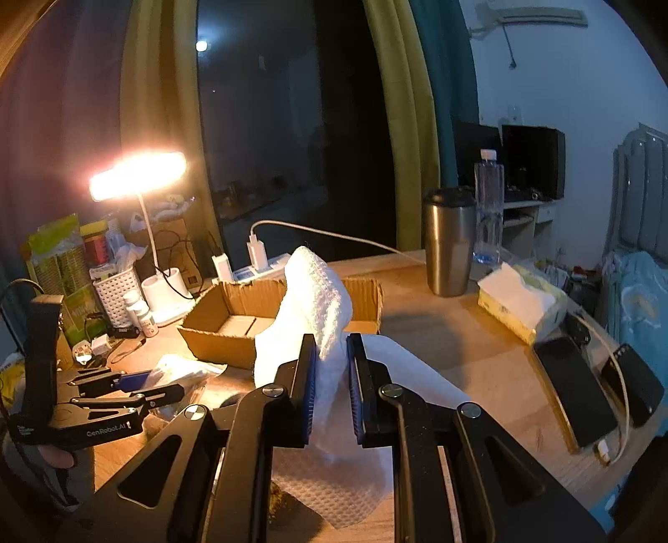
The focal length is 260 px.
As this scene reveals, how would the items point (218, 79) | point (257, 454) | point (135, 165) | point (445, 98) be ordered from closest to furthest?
point (257, 454)
point (135, 165)
point (218, 79)
point (445, 98)

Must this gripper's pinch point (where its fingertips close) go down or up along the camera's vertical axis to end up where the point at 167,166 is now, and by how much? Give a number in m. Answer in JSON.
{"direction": "up", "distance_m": 0.192}

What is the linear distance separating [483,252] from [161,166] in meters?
0.60

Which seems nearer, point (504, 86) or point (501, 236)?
point (501, 236)

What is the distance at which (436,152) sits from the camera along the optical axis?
0.86 m

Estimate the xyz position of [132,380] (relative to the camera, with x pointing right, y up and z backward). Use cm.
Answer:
(-19.7, -10.6, -18.2)

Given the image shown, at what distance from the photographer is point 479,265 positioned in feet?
1.52

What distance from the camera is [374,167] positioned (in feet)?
3.02

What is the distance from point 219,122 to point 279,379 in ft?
2.81

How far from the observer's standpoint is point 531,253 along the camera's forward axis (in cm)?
121.7

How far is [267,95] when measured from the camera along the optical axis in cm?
70.9

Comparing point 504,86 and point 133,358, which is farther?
point 504,86

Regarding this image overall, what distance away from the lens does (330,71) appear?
0.74 m

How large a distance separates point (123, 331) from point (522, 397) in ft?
2.09

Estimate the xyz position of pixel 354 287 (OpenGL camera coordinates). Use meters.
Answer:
(0.033, -0.020, -0.353)

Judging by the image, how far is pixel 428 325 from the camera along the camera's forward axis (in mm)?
343

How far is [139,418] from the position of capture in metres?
0.12

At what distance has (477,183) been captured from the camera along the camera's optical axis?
418 millimetres

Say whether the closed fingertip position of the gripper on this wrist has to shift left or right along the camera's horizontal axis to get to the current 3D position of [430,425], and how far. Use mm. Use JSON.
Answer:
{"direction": "right", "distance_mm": 27}

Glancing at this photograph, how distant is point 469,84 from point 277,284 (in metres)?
1.57

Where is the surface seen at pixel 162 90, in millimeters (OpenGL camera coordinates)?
(-462, 501, -458)

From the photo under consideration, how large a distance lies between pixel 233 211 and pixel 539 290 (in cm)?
81.9

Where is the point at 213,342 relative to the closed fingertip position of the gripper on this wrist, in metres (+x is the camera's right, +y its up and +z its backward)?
(-0.144, -0.049, -0.156)

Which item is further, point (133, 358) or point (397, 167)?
point (397, 167)

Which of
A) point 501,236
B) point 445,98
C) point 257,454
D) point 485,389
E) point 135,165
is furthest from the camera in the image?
point 445,98

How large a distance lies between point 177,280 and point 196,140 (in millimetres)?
339

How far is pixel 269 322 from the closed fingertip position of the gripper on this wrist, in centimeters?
28.4
